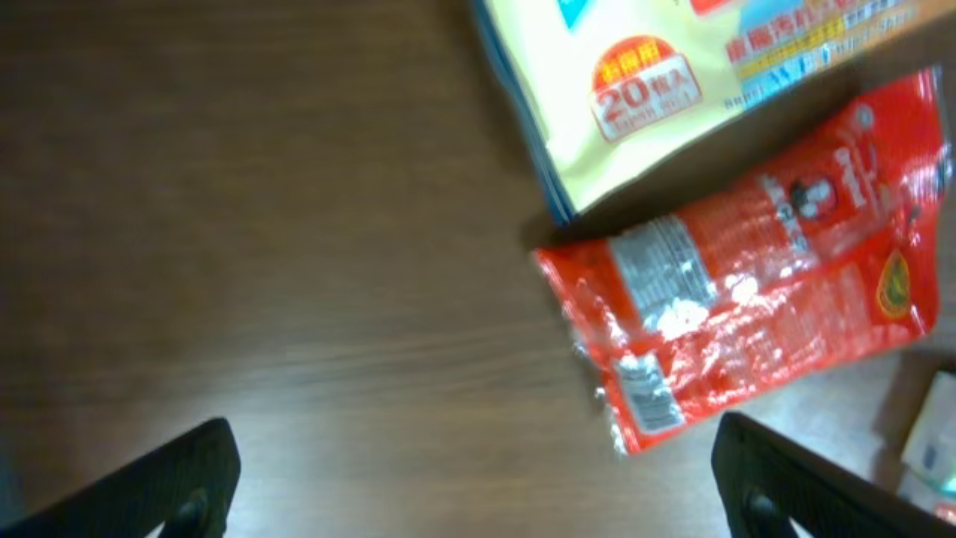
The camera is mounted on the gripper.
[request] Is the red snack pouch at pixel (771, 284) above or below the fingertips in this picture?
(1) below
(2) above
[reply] (2)
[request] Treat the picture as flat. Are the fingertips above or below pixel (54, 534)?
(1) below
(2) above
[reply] (2)
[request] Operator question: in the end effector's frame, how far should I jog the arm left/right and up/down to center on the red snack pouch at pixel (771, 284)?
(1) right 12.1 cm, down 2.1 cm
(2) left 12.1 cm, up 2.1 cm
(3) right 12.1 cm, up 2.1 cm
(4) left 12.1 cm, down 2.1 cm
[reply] (1)
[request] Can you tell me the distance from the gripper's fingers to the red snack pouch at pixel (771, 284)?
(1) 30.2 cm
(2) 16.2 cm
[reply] (2)
